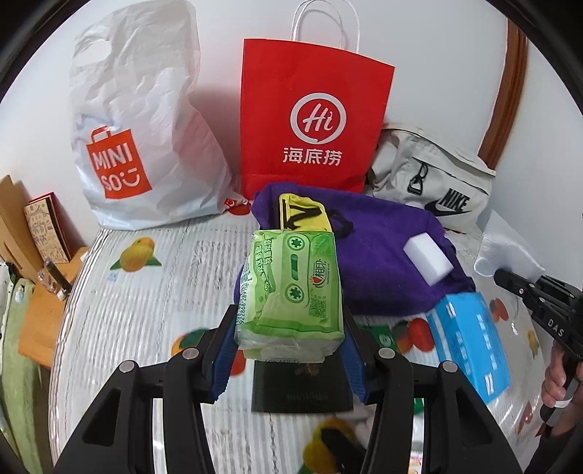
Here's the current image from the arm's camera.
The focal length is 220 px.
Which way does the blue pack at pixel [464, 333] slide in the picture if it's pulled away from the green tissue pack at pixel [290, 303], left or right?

right

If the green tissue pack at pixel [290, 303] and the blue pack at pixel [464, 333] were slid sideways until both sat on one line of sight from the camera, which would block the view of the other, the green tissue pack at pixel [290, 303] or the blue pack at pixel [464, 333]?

the green tissue pack

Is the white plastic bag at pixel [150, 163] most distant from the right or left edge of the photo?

right

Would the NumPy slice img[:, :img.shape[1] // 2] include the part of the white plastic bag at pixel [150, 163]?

yes

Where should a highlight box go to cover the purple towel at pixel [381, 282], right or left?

right

